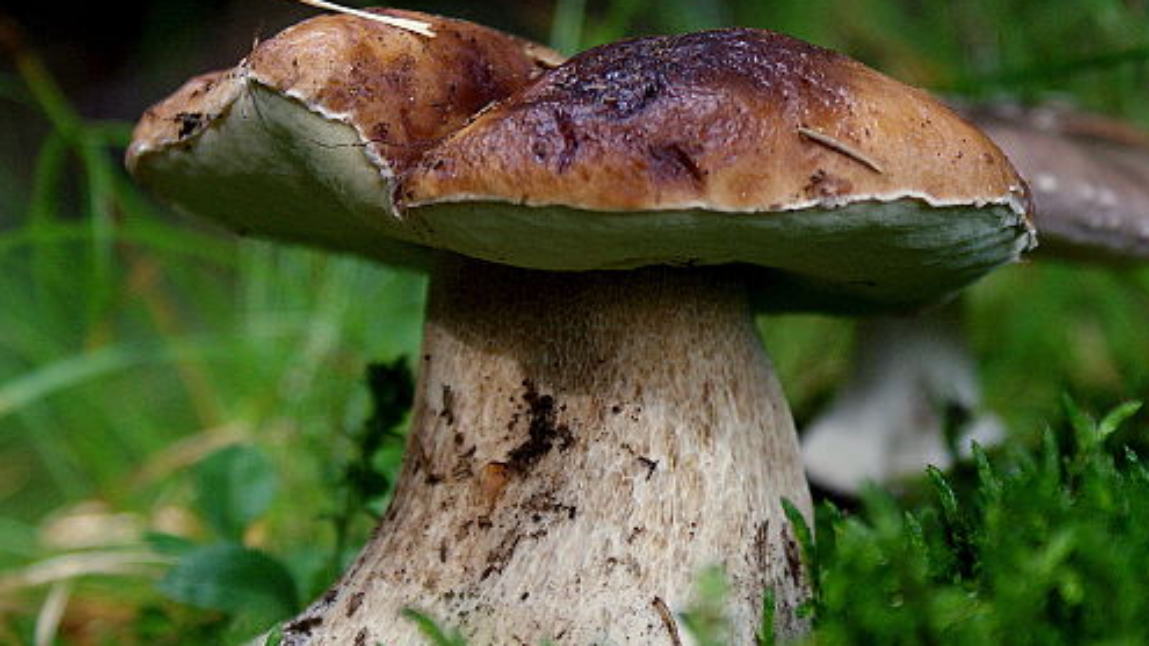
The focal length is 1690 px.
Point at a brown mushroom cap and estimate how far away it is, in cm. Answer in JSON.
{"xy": [595, 156], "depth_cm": 22.3}
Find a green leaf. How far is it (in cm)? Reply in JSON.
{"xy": [233, 582], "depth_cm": 29.9}
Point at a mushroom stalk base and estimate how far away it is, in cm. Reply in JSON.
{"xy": [569, 489], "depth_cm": 26.7}
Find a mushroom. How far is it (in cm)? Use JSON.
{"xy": [590, 326], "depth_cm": 27.0}
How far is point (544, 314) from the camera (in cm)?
27.3
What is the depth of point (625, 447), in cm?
26.6
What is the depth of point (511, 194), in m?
0.224
